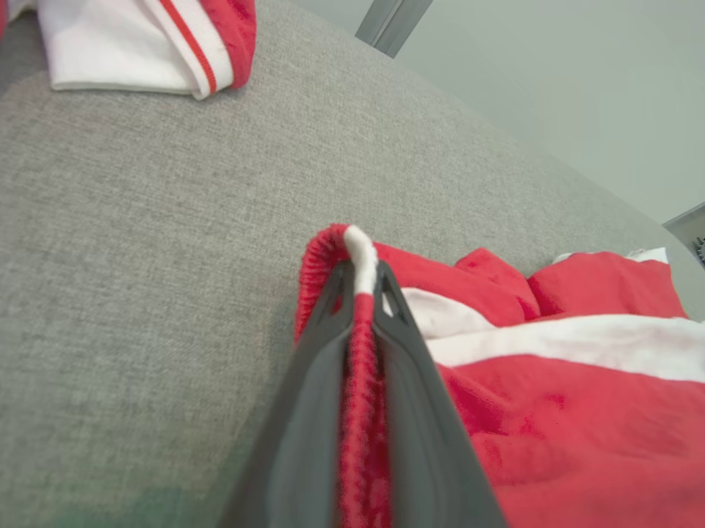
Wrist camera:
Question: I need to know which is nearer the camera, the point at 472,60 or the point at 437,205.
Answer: the point at 437,205

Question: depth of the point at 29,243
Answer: 9.5 centimetres

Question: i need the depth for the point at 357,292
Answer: 8.8 centimetres

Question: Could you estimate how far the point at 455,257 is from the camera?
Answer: 18.5 centimetres

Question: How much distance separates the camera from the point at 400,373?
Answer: 7.1 centimetres

